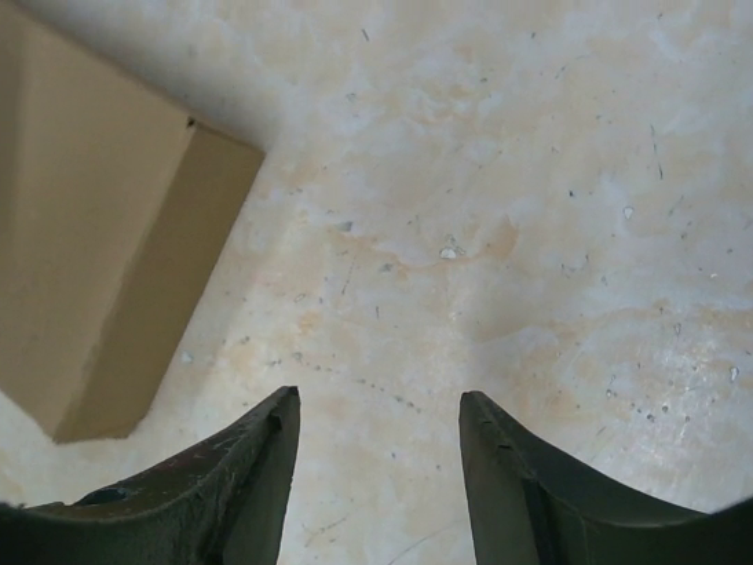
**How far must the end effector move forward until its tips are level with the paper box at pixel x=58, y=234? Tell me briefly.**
I'd say 0.137 m.

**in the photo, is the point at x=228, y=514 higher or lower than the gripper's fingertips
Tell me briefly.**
The point at x=228, y=514 is lower in the photo.

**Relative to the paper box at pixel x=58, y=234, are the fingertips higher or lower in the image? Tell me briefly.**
The fingertips are lower in the image.

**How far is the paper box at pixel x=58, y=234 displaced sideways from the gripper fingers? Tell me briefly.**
Approximately 0.165 m left.

